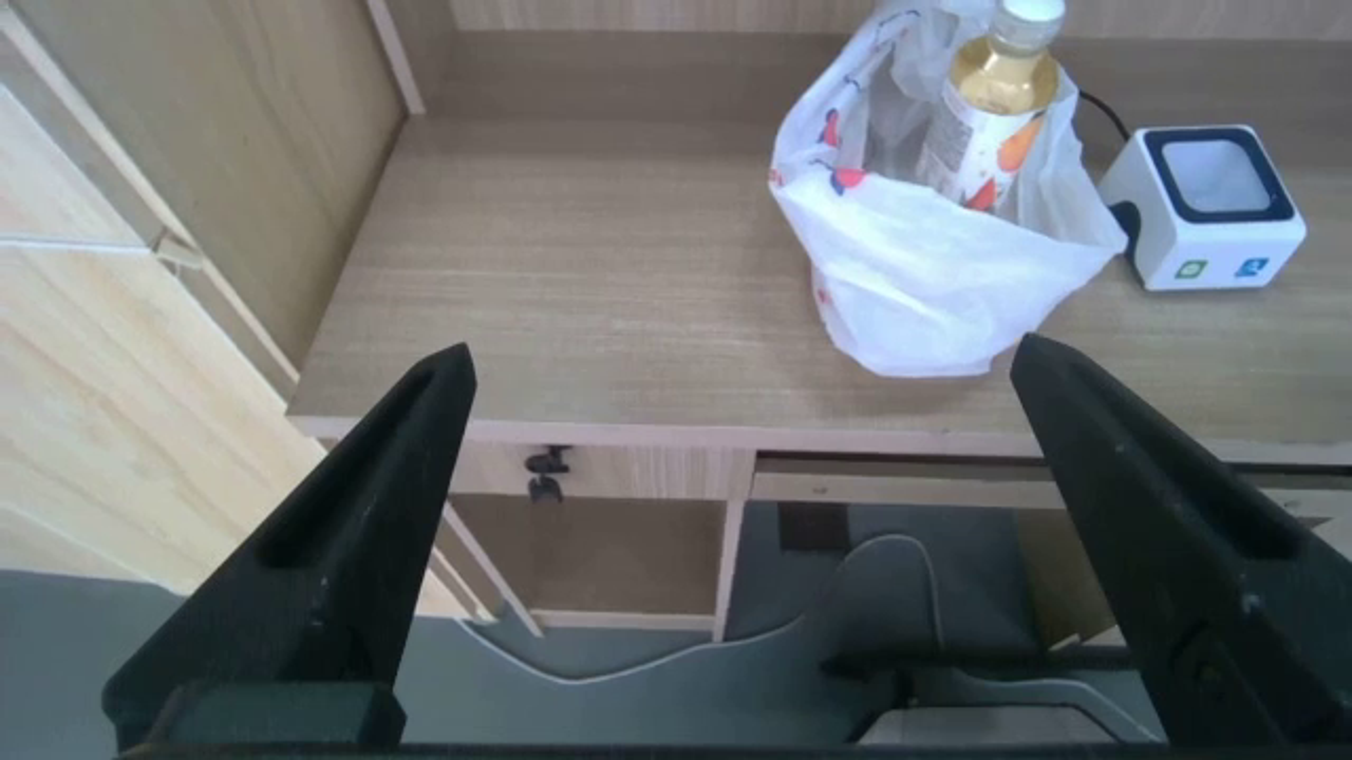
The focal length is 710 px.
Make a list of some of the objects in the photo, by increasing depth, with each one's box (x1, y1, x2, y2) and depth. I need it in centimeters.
white plastic bag: [771, 0, 1126, 376]; 42.4 cm
bottle with white cap: [917, 0, 1065, 211]; 45.2 cm

